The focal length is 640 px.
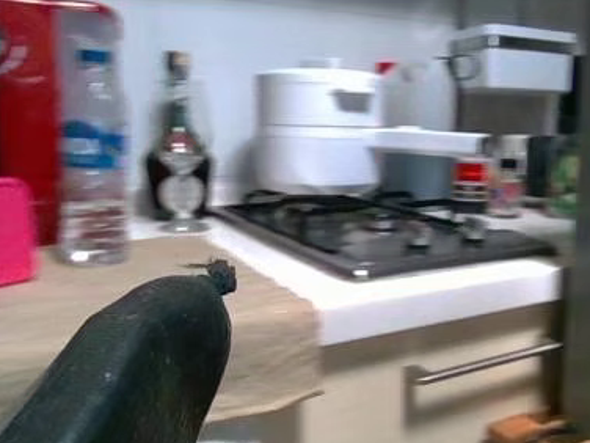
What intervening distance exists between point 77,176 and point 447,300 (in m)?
0.365

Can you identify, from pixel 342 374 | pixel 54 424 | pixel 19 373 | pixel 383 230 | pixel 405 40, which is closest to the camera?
pixel 54 424

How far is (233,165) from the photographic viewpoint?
1004 mm

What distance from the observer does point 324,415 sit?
0.554 metres

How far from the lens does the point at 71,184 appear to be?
0.621m

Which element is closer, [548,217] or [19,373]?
[19,373]

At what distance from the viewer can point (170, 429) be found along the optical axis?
0.262 feet

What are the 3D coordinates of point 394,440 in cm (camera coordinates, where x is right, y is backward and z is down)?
(9.6, -59.9, 21.1)

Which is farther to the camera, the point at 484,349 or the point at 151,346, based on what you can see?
the point at 484,349

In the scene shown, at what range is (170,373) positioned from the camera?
7.9 centimetres

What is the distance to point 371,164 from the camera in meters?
0.869

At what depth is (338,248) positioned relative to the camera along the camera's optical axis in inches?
27.13

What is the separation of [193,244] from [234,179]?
28.0 cm

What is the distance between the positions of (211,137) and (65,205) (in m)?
0.377

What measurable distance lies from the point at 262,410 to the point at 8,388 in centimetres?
17.6

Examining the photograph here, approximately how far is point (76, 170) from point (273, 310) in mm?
237

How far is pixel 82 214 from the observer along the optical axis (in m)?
0.628

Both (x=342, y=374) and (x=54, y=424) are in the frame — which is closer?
(x=54, y=424)

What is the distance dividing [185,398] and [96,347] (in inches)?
0.68

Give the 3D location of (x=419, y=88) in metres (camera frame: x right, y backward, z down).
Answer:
(0.185, -0.926, -0.197)

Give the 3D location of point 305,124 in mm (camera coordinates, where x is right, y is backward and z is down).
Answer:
(15, -838, -127)

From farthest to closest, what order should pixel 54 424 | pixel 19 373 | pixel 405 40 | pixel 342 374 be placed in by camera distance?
pixel 405 40
pixel 342 374
pixel 19 373
pixel 54 424

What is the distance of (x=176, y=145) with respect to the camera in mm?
857
